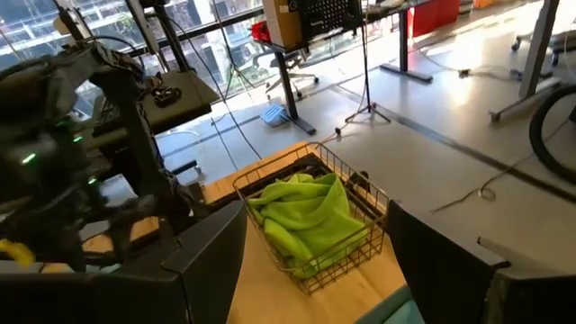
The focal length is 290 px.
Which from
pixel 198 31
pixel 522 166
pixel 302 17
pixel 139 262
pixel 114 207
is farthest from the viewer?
pixel 198 31

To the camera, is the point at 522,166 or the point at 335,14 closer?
the point at 522,166

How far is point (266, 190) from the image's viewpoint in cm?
59.6

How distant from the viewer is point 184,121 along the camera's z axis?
103.4 cm

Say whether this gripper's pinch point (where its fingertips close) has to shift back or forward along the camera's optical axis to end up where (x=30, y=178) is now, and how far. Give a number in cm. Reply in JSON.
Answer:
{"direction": "forward", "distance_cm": 19.5}

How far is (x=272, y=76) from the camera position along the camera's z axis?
3.726m

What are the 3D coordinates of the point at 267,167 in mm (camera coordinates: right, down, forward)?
(-73, 15, 829)

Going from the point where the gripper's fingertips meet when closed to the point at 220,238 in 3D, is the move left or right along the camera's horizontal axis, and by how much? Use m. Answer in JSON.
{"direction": "left", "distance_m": 0.030}

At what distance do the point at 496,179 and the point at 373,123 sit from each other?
1.080 meters

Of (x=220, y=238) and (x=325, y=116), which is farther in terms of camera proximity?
(x=325, y=116)

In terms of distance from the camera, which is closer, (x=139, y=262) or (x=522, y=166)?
(x=139, y=262)

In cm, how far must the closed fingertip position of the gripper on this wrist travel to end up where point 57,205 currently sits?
36.2

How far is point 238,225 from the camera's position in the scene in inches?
3.62

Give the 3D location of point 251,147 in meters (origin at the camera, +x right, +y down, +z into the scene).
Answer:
(-0.383, -0.141, 2.679)

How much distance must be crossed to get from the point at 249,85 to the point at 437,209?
2.843 meters

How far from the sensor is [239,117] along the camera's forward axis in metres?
3.277

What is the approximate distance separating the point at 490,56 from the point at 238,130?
282.3 centimetres

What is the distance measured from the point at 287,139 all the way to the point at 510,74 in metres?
2.202

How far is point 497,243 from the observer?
1.442 m

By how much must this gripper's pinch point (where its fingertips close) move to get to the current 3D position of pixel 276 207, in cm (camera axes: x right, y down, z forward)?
(-4.3, 6.9, 46.1)

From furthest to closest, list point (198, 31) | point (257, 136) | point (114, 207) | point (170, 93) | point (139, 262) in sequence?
point (198, 31) > point (257, 136) > point (170, 93) > point (114, 207) > point (139, 262)

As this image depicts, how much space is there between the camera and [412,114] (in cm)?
257.1

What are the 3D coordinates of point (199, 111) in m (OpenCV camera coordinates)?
(-0.334, -0.182, 1.033)

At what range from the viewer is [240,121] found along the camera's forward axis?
125.37 inches

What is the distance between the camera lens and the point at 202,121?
3.387m

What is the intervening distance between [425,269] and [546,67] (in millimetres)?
3468

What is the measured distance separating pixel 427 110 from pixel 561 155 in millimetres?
1008
